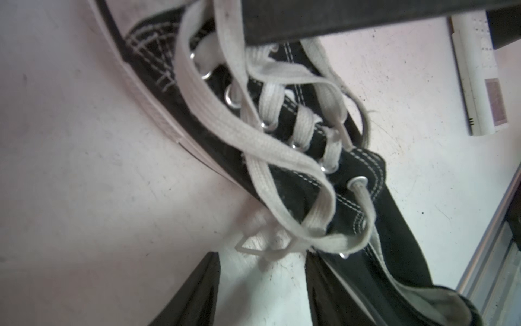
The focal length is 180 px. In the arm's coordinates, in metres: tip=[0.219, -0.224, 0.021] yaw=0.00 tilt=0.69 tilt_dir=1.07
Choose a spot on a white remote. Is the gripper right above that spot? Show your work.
White remote: at (471, 36)
Spot straight below the gripper: (253, 255)
Error right in the image ≈ 0.243 m
Error up in the image ≈ 0.187 m
Image right, in the arm's axes = (cos(yaw), sin(yaw)) = (cos(0.00), sin(0.00)) = (1.000, 0.000)
Image up, in the arm's axes = (-sin(yaw), cos(yaw)) = (0.000, 1.000)
Move = error right · image right + error up · image up = 0.243 · (1.000, 0.000) + 0.187 · (0.000, 1.000) = (0.243, 0.187) m
Goal = tip + move = (0.219, -0.224) + (0.243, 0.187) = (0.462, -0.037) m
Distance to move = √(0.243² + 0.187²) = 0.307 m
Lined up (within 0.02 m)? 0.307 ≥ 0.02, so no
